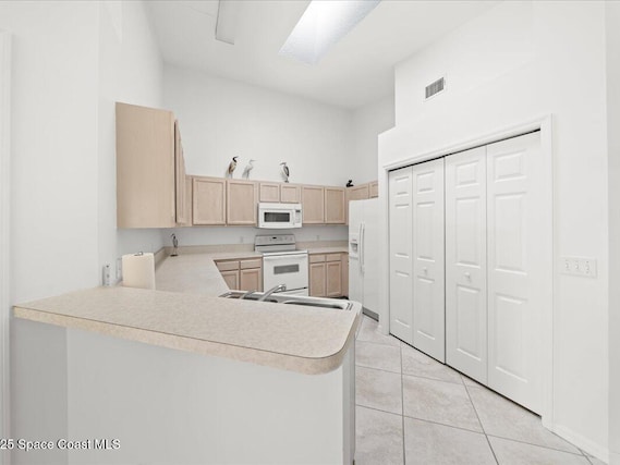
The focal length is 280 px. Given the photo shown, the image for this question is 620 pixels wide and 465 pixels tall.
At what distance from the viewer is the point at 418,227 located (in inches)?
116

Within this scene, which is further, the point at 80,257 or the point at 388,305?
the point at 388,305

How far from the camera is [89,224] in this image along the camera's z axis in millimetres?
1327

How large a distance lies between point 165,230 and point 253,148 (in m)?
1.95

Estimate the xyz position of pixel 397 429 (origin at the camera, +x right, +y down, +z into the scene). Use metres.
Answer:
(0.59, 1.32, 1.82)

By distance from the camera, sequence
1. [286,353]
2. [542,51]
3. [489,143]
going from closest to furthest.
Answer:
[286,353] < [542,51] < [489,143]

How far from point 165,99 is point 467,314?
4784 mm

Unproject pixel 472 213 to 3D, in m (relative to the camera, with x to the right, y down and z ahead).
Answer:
(1.44, -0.16, 2.37)

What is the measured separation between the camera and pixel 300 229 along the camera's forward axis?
5.29 m

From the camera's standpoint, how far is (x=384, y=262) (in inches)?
135

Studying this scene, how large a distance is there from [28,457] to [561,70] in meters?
3.41

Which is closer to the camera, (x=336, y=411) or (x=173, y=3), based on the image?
(x=336, y=411)

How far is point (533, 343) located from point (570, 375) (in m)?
0.26

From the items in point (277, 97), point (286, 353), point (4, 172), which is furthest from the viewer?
point (277, 97)

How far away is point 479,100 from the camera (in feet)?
7.28

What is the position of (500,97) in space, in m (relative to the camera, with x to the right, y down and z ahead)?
(1.47, -1.04, 2.05)

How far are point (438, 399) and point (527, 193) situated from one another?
171 cm

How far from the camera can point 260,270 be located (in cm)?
427

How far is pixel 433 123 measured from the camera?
8.87 ft

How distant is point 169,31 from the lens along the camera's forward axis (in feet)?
10.8

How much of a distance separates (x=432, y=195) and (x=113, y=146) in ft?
8.74

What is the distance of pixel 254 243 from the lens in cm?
483

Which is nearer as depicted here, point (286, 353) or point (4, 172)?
point (286, 353)
